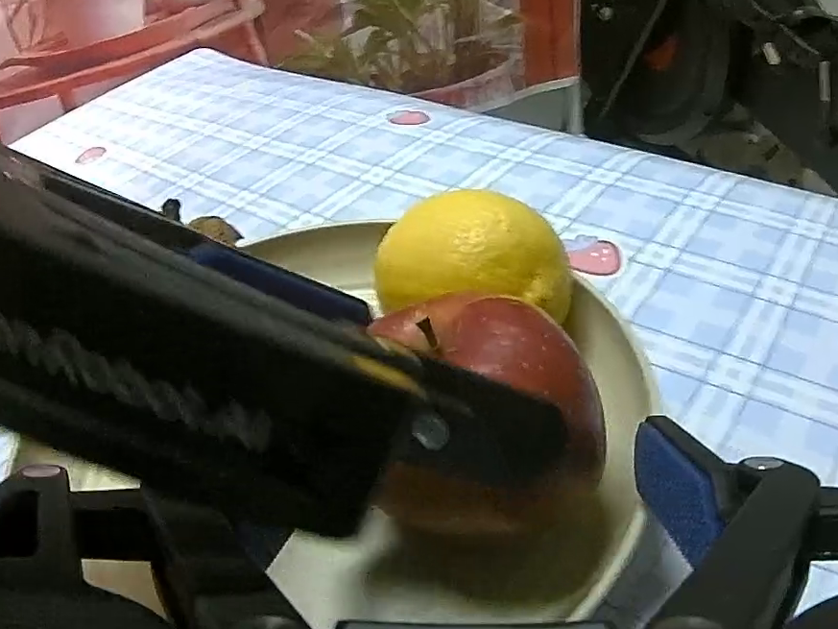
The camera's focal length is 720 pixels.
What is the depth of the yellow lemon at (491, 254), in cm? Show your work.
True span ≈ 5.7 cm
Edge pixels: (378, 248), (567, 258)
Span in the image = √((567 - 378)² + (258 - 248)²) = 189 px
Distance from the camera = focal length · true span / span in the image = 720 · 5.7 / 189 = 21.7 cm
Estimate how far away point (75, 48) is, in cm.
81.6
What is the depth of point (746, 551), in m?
0.071
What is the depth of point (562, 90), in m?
1.208
